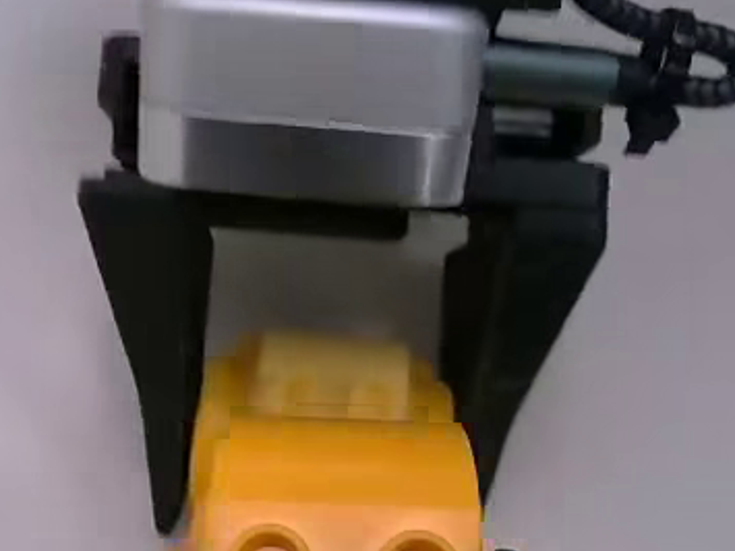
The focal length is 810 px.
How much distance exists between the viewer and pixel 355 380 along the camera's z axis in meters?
0.168

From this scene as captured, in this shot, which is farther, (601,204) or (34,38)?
(34,38)

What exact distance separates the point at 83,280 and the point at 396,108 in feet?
0.469

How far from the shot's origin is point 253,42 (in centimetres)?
11.2

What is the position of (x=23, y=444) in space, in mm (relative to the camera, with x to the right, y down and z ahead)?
(-88, 43, 199)

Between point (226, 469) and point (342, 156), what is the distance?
0.048 metres

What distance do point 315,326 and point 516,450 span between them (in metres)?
0.063

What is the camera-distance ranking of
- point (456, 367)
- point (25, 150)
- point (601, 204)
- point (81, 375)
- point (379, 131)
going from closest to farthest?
point (379, 131), point (601, 204), point (456, 367), point (81, 375), point (25, 150)

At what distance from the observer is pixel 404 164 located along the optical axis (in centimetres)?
11.8

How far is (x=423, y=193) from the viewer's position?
4.72 inches

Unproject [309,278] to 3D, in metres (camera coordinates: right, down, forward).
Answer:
(-0.017, 0.001, 0.233)

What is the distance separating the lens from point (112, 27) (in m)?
0.285

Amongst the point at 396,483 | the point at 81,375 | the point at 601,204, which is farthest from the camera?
the point at 81,375

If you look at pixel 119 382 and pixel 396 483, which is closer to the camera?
pixel 396 483

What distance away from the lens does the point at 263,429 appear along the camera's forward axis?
0.101 meters

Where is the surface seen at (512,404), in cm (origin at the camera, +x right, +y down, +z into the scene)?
(3.0, 2.7, 17.0)

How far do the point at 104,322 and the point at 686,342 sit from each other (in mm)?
162

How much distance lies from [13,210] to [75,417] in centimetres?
7.3

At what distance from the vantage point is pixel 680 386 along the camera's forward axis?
221 millimetres

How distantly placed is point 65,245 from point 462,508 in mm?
175

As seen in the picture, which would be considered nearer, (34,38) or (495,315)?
(495,315)

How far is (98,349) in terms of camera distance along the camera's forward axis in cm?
21.5

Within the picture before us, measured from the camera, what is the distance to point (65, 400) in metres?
0.206
